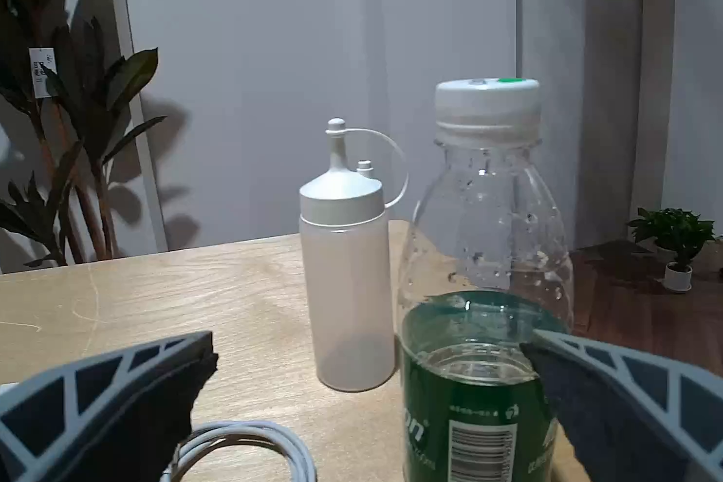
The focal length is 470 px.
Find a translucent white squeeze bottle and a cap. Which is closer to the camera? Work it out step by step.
Translucent white squeeze bottle: at (343, 213), depth ~ 25.3 cm
Cap: at (482, 112), depth ~ 13.7 cm
Depths: 13.7 < 25.3
Closer: cap
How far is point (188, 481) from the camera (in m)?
0.223
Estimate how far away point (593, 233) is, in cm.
226.6
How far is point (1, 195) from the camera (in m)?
1.291
